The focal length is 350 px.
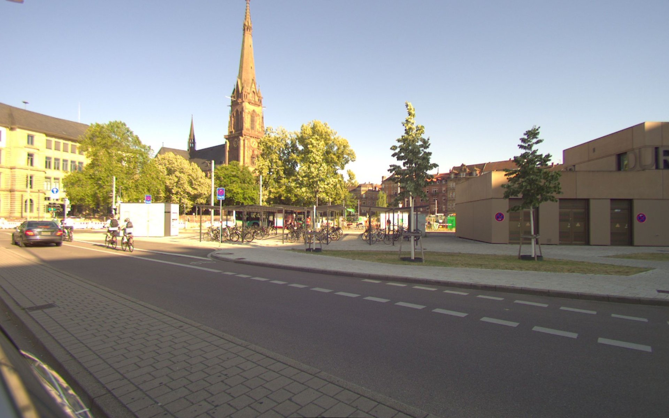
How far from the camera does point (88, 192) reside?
6684 cm

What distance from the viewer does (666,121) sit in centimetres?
2125

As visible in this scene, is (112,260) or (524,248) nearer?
(112,260)

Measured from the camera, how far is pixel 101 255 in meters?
14.9

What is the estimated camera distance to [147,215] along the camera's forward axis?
95.7 feet

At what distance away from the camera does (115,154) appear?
71920mm

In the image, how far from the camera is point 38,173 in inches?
2881

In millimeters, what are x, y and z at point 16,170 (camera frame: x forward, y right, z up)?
(69333, -62415, 7198)

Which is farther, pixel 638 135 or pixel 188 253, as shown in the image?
pixel 638 135

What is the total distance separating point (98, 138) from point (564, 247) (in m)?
77.9

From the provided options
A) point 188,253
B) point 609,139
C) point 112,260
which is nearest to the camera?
point 112,260

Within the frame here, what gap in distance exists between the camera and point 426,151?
13.0 metres

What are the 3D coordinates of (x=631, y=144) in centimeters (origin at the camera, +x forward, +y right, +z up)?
(2250, 1954, 396)

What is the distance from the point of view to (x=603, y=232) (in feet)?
70.3

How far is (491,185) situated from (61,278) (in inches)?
871

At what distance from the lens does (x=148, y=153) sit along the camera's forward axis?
73650 mm

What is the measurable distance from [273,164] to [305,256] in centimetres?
5657

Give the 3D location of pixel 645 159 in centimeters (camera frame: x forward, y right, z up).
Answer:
(2134, 1943, 289)

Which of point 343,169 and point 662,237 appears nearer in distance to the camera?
point 662,237

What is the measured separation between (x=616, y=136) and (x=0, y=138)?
95.4m

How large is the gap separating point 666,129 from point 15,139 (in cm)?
9682

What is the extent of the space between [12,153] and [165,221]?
6461 cm

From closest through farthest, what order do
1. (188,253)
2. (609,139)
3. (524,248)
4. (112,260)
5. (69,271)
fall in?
1. (69,271)
2. (112,260)
3. (188,253)
4. (524,248)
5. (609,139)
